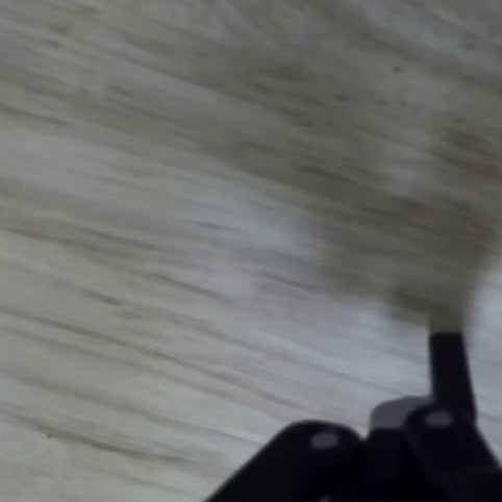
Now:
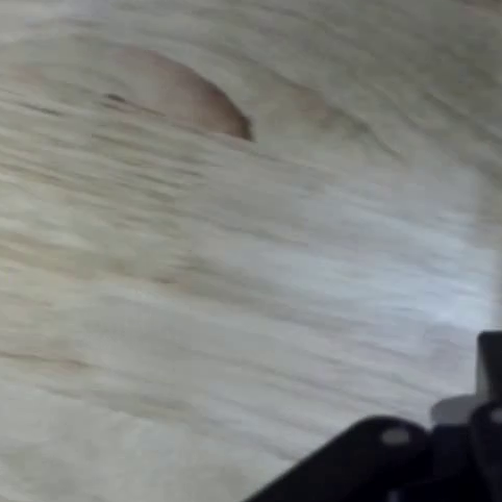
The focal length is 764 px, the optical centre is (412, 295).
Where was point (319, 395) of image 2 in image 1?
[96, 349]
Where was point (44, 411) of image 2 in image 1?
out of view
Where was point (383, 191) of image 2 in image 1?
[171, 38]
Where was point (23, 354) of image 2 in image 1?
out of view
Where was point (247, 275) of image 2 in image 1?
out of view
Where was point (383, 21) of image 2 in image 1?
out of view
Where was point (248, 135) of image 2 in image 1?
out of view
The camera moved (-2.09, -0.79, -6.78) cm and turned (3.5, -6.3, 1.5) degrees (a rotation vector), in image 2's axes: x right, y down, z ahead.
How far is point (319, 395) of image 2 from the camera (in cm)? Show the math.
Same point in image 1: (96, 349)
Lens distortion: small
Corrected for the turn = (96, 349) rotated by (-3.5, 6.3, -1.5) degrees = (191, 400)
Disparity in x = 191 - 319 = -128 px
Pixels from centre = 191 - 412 = -221 px
Depth = (focal length · move right - pixels from centre · move ahead) / disparity = (764 · (-2.09) - (-221) · (-6.78)) / (-128) = (-1596.76 - 1498.38) / (-128) = -3095.14 / (-128) = 24.2 cm
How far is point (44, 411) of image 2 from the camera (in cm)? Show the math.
Same point in image 1: out of view, so can't triangulate
Depth by eye ≈ 25.5 cm
